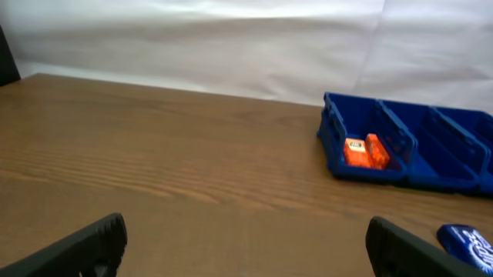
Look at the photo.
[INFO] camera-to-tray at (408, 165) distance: 34.9 centimeters
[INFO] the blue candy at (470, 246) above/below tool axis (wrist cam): 14.9 centimeters down
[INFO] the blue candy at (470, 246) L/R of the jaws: right
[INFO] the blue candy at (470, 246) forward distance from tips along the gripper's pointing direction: 13.2 centimeters
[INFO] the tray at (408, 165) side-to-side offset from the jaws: 22.1 centimeters to the right
